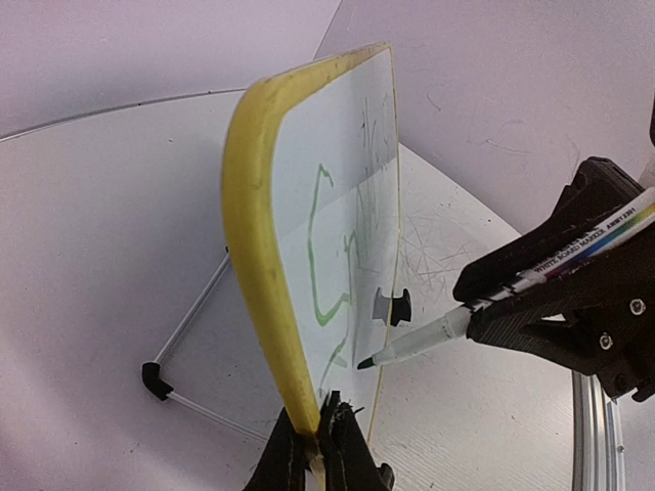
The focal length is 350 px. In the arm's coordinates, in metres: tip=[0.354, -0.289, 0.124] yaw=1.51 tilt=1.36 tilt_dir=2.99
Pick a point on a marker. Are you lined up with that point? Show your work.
Marker: at (451, 329)
Spot straight below the gripper: (319, 415)
Offset right in the image ≈ 0.034 m
Offset up in the image ≈ 0.021 m
Image right, in the arm's axes = (cos(yaw), sin(yaw)) = (cos(1.51), sin(1.51)) = (0.061, 0.998)
Image up, in the arm's axes = (-sin(yaw), cos(yaw)) = (-0.998, 0.061)
Move = offset right · image right + offset up · image up = 0.034 · (0.061, 0.998) + 0.021 · (-0.998, 0.061) = (-0.019, 0.035) m
New position = tip + move = (0.354, -0.289) + (-0.019, 0.035) = (0.335, -0.254) m
Distance to move = √((-0.019)² + 0.035²) = 0.040 m
Lined up (within 0.02 m)? 0.040 ≥ 0.02, so no
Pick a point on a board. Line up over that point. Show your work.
Board: at (310, 184)
Spot straight below the gripper: (319, 415)
Offset right in the image ≈ -0.025 m
Offset up in the image ≈ 0.023 m
Image right, in the arm's axes = (cos(yaw), sin(yaw)) = (cos(1.51), sin(1.51)) = (0.061, 0.998)
Image up, in the arm's axes = (-sin(yaw), cos(yaw)) = (-0.998, 0.061)
Move = offset right · image right + offset up · image up = -0.025 · (0.061, 0.998) + 0.023 · (-0.998, 0.061) = (-0.024, -0.024) m
New position = tip + move = (0.354, -0.289) + (-0.024, -0.024) = (0.330, -0.313) m
Distance to move = √((-0.024)² + (-0.024)²) = 0.034 m
Lined up to begin with (within 0.02 m)? 0.034 ≥ 0.02, so no
